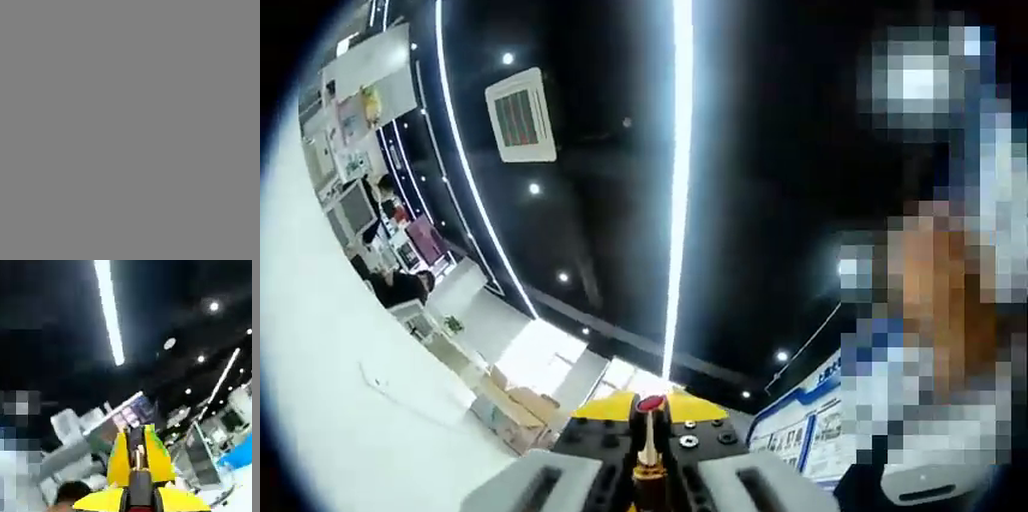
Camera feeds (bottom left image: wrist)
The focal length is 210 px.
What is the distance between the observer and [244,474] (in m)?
0.637

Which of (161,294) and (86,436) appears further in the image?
(161,294)

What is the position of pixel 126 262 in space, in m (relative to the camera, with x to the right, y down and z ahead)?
(-0.027, -1.432, 2.164)

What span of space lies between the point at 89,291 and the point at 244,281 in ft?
8.808

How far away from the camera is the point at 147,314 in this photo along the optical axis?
2.938m

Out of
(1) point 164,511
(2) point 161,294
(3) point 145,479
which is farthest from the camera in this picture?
(2) point 161,294

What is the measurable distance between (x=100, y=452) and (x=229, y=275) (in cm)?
318.7

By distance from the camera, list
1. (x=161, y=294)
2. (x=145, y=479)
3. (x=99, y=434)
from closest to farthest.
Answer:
(x=145, y=479) → (x=99, y=434) → (x=161, y=294)

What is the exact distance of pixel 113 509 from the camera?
0.275ft

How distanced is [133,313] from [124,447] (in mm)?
2871

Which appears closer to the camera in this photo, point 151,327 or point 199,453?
point 199,453

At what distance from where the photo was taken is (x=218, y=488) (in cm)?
62.4

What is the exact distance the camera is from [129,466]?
0.157m

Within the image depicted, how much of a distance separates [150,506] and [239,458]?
0.873 m

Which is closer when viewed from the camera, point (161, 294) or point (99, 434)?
point (99, 434)

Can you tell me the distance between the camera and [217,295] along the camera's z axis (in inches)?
121.27

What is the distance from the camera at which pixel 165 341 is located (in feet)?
11.607

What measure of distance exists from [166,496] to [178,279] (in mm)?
3017

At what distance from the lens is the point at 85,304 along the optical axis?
2453mm

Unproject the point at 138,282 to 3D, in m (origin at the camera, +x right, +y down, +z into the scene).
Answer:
(0.144, -1.310, 2.456)

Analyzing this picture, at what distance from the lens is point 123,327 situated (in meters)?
2.966

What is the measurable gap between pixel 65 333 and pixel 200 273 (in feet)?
6.811

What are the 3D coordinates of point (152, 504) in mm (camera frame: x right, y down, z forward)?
(14, 66, 104)
